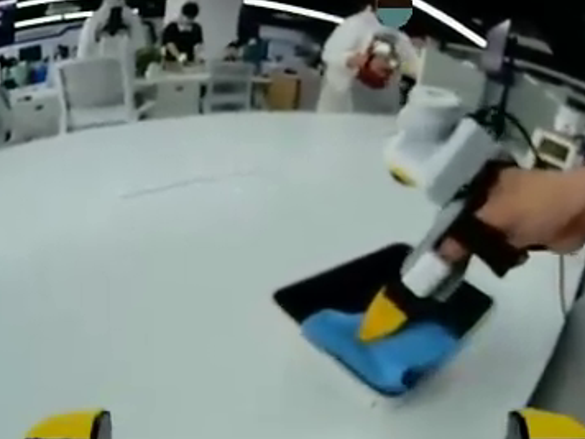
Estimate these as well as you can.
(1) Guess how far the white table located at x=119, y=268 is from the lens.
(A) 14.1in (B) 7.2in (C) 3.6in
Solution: A
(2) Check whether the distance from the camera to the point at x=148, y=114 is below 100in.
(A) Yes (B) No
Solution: A
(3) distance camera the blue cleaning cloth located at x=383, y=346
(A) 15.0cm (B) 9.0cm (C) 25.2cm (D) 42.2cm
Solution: C
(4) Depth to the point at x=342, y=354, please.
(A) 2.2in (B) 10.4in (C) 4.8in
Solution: B
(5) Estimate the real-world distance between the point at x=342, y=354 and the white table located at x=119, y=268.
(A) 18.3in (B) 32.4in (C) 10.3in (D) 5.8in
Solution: C
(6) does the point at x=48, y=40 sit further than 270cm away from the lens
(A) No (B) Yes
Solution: B
